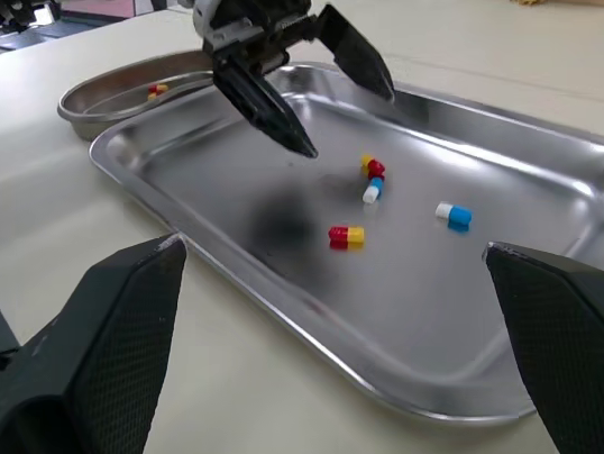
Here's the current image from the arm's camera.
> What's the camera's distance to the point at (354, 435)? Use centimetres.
15.1 cm
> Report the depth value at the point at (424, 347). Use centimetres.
17.5 cm
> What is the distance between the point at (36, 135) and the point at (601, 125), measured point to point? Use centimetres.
44.7 cm
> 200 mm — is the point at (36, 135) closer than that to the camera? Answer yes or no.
no
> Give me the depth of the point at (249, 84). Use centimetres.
24.5 cm
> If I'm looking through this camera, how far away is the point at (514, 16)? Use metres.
0.517 m
